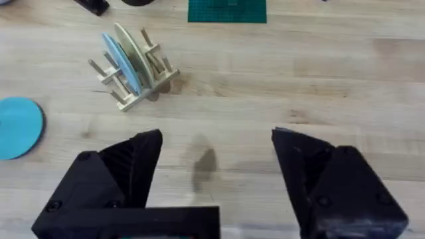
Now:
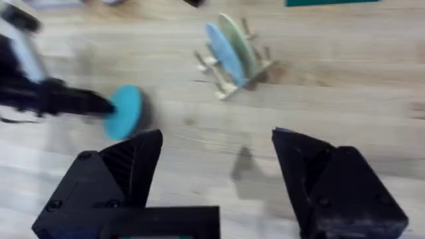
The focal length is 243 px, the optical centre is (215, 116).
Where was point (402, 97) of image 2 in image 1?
[283, 105]
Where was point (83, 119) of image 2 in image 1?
out of view
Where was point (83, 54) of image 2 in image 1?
out of view
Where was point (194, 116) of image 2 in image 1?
[93, 129]
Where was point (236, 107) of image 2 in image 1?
[138, 117]
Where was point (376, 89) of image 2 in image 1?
[263, 98]
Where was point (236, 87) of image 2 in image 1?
[137, 98]
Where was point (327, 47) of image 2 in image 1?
[223, 61]
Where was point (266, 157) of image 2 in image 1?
[168, 166]
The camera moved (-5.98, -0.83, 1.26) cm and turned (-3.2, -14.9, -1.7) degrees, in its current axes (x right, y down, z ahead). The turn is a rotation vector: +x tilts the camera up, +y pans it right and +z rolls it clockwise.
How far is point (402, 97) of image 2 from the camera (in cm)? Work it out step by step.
In image 1: (283, 105)
Lens distortion: small
Without the rotation = (283, 105) rotated by (3.2, 14.9, 1.7) degrees = (359, 92)
Parallax in x = 359 - 402 = -43 px
Pixels from centre = 359 - 215 = 144 px
Depth = (focal length · move right - pixels from centre · move ahead) / parallax = (243 · (-5.98) - 144 · 1.26) / (-43) = (-1453.14 - 181.44) / (-43) = -1634.58 / (-43) = 38.0 cm
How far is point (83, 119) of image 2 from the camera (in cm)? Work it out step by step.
In image 1: out of view, so can't triangulate
Estimated depth ≈ 53.9 cm
